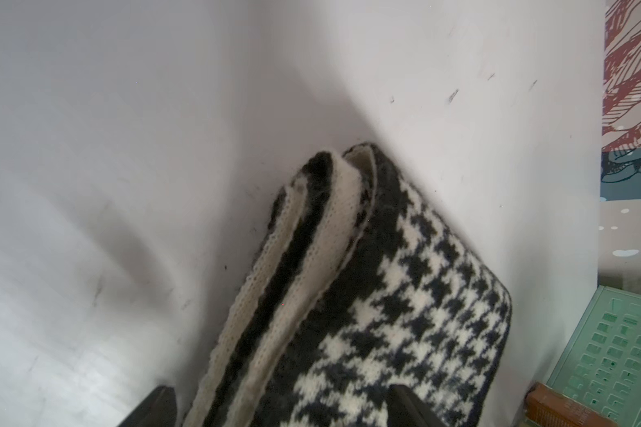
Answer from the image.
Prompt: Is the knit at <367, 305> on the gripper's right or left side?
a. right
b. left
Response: a

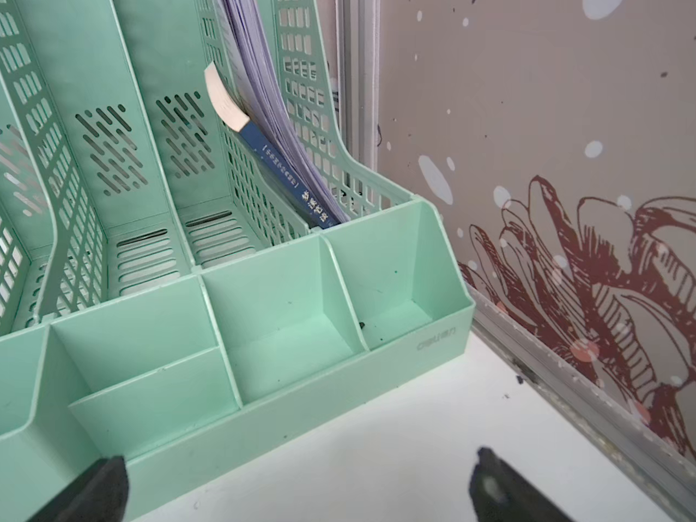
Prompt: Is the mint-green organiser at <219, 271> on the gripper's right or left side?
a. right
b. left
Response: b

